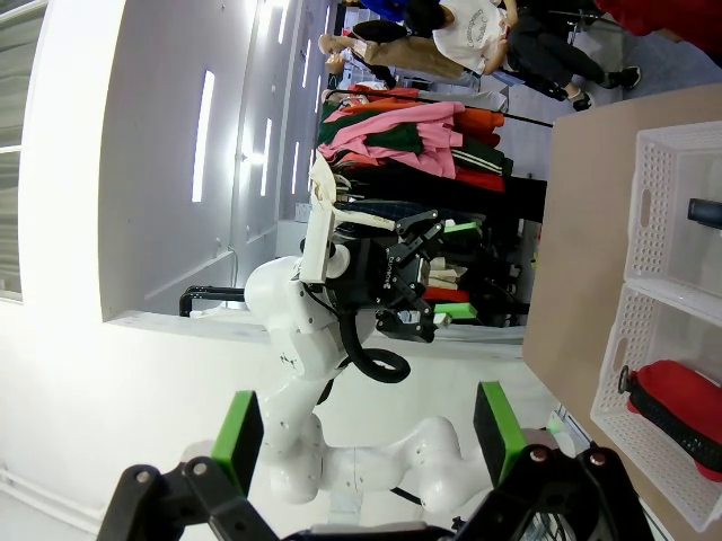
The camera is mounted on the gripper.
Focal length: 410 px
Along the camera's viewing axis, the point at 568,183 is 0.78 m out.
The 3D distance between the point at 568,183 and the point at 551,34 comes to 1.19 m.
From where the picture was taken, the point at 82,197 is about 1.46 m away.
Measured from the camera, the point at 90,328 is 1.55 m away.
Along the camera's viewing axis, the point at 367,262 is 0.43 m out.
